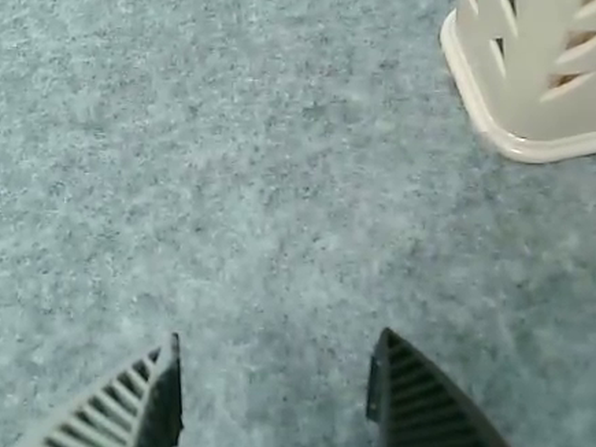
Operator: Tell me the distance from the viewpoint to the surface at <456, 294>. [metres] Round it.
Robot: The depth is 0.17 metres.
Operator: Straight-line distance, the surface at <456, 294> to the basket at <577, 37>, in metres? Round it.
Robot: Around 0.07 metres, point to point.
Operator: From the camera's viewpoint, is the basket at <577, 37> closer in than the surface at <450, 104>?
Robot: yes
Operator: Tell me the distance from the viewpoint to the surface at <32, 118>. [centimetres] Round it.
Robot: About 21 centimetres from the camera.
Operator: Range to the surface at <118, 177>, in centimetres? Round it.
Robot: Roughly 20 centimetres.
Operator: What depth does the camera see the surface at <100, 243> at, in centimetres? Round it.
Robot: Estimated at 19 centimetres.
